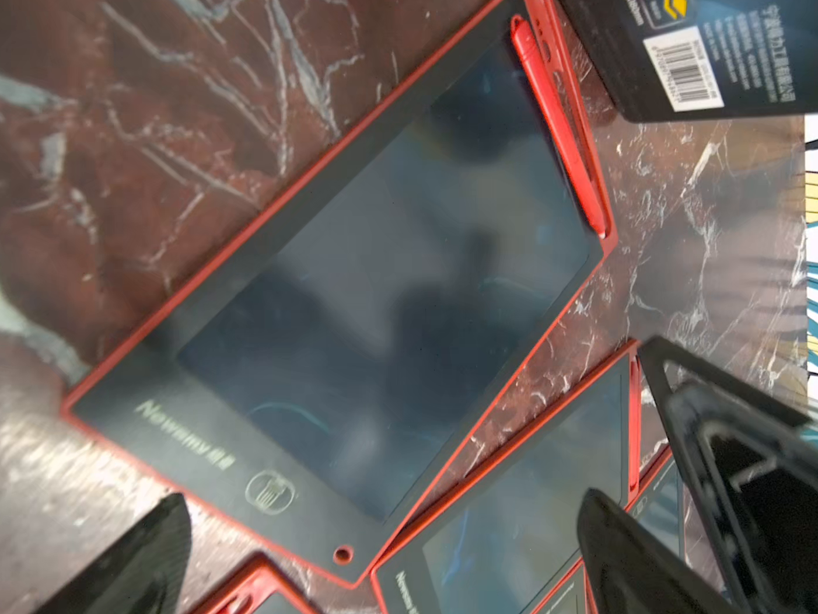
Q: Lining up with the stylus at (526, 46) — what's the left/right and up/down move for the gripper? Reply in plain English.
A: Depth aside, aligning with the stylus at (526, 46) needs a move of 59 millimeters to the right and 97 millimeters up.
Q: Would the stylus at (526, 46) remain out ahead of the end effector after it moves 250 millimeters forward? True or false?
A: false
